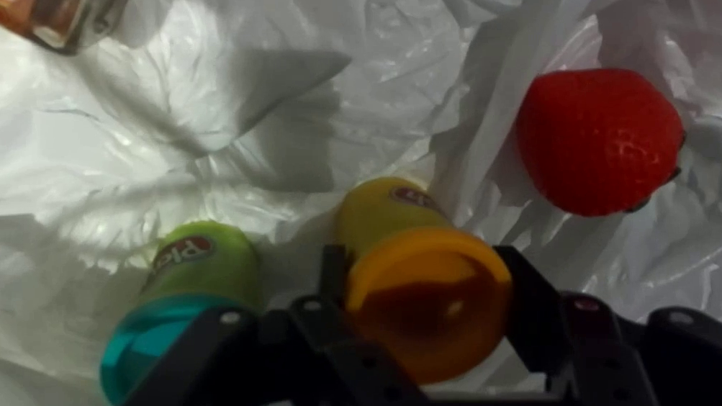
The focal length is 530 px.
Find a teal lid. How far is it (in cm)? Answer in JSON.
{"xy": [152, 326], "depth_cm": 14.4}
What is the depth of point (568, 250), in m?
0.180
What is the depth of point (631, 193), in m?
0.149
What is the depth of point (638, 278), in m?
0.168
